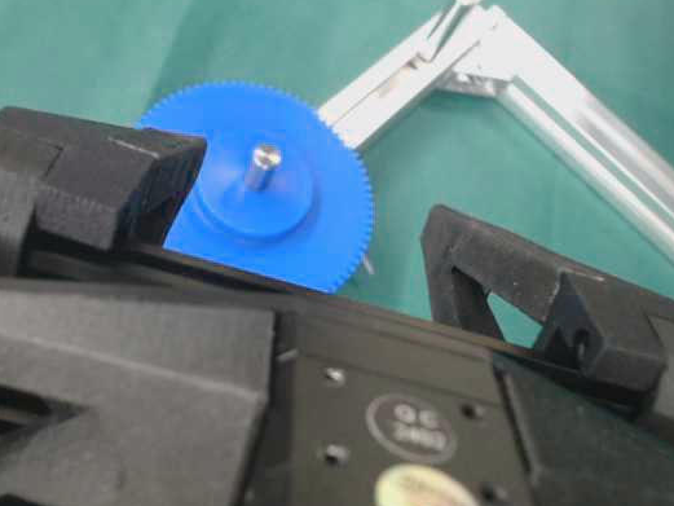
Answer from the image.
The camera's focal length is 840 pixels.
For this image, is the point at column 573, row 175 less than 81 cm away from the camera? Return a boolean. True
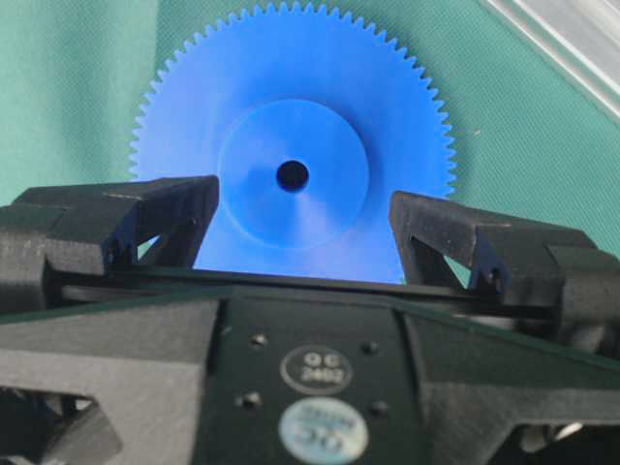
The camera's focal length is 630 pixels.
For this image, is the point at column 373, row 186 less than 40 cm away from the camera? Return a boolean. True
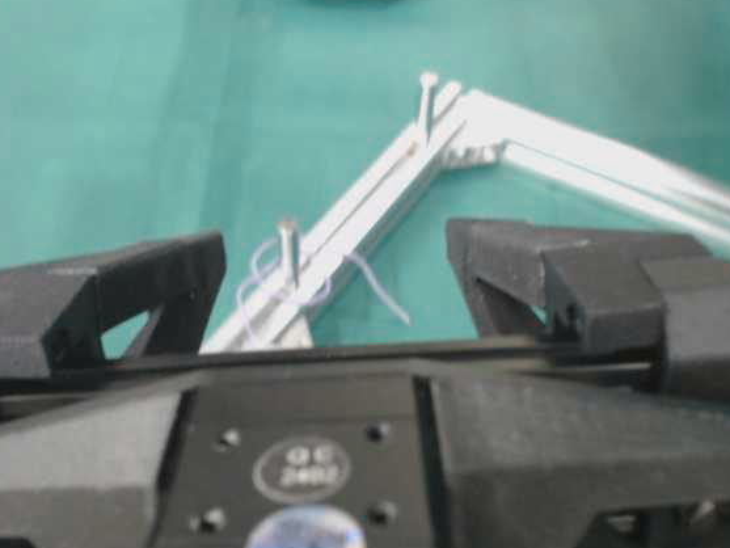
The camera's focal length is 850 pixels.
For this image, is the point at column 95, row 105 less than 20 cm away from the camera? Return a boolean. False
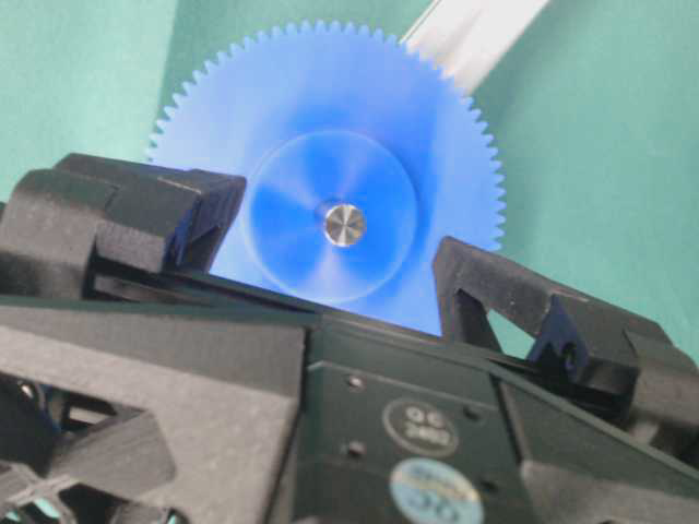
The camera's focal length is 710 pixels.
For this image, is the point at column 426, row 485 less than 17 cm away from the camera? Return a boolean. True
